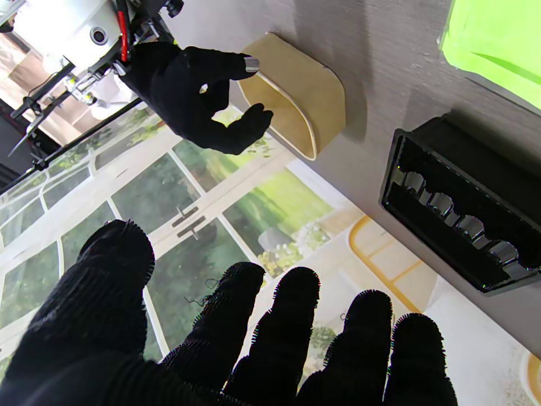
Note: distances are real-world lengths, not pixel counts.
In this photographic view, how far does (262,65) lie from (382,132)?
0.516ft

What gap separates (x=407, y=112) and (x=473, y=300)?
1.013ft

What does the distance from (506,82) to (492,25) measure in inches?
1.22

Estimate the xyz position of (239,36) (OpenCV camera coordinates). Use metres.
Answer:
(-0.053, -0.274, 0.516)

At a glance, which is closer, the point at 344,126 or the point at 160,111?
the point at 160,111

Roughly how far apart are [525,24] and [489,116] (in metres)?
0.086

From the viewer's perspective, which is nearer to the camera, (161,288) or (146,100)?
(146,100)

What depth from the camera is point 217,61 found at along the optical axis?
28.3 centimetres

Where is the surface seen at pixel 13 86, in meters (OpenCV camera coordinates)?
(-2.329, -1.058, 2.618)

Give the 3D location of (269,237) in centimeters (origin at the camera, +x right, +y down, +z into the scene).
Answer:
(-0.3, 6.5, 57.4)

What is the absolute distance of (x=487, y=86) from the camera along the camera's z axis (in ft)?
0.625

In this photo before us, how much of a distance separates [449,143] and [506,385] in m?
0.343

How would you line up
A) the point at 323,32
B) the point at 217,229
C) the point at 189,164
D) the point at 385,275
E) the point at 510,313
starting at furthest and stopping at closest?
1. the point at 189,164
2. the point at 217,229
3. the point at 385,275
4. the point at 510,313
5. the point at 323,32

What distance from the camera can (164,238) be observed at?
0.643 m

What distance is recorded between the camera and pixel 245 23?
45.8 cm

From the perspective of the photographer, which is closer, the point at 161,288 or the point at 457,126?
the point at 457,126

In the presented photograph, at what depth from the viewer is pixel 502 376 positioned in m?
0.398

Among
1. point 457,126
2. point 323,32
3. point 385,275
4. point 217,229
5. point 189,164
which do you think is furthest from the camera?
point 189,164

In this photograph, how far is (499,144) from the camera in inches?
9.40

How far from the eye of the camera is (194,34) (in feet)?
2.400

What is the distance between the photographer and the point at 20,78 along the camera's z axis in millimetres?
2598

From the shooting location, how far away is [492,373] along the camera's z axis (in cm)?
40.2

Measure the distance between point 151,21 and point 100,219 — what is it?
0.608 m
